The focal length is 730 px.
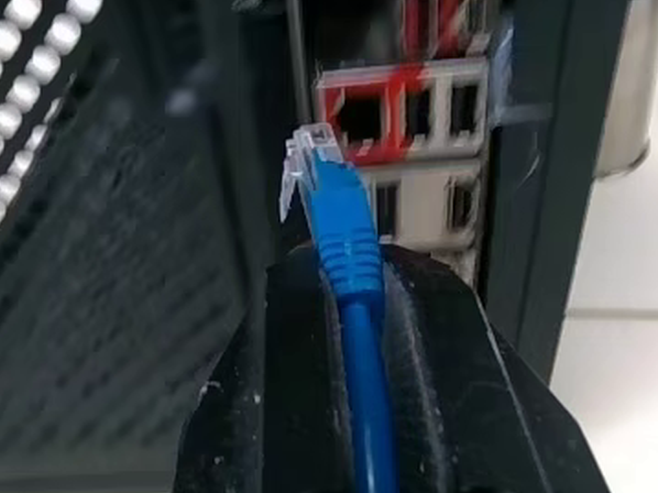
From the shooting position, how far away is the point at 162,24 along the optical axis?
0.123 metres

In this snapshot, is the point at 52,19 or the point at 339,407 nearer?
the point at 339,407

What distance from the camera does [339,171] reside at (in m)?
0.107

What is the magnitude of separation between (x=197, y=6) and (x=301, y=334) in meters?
0.075

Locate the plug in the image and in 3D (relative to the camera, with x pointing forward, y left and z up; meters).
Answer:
[310, 165], at (0.112, 0.003, 0.013)

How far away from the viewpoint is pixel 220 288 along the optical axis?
0.543ft

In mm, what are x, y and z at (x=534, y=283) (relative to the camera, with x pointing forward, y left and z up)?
(172, -47, -8)

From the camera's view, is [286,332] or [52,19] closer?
[286,332]

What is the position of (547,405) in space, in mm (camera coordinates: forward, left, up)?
(66, -19, -14)

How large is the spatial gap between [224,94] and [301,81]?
0.015 m

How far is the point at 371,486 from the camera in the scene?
0.069 metres

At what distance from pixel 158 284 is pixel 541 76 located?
9.2cm

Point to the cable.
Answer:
(358, 369)

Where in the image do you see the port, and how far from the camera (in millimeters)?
(358, 110), 141 millimeters

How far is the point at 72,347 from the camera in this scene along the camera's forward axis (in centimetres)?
17.4

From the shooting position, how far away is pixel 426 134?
5.72 inches

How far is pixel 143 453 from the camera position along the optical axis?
0.206 meters

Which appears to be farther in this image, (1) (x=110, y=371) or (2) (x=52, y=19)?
(1) (x=110, y=371)

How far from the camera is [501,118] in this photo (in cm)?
14.3
